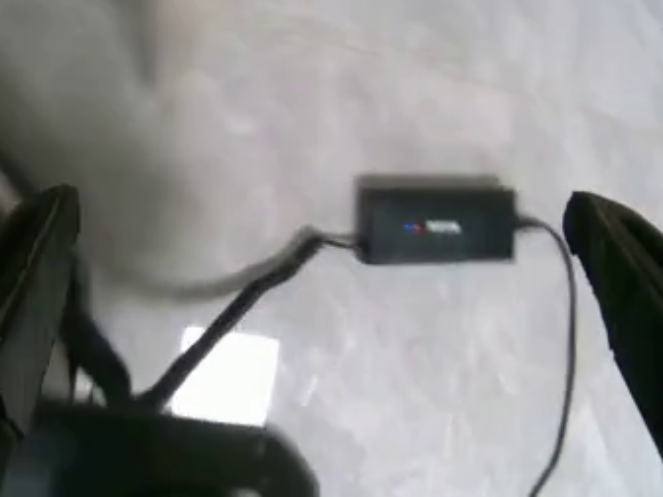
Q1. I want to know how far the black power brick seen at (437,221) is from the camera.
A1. It's 82.2 centimeters away.

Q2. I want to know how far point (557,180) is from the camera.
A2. It's 91.9 centimeters away.

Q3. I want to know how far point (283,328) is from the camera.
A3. It's 83.5 centimeters away.

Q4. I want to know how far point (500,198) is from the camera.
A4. It's 83.9 centimeters away.

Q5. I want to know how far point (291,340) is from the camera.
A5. It's 83.9 centimeters away.

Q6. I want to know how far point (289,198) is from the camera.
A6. It's 82.4 centimeters away.

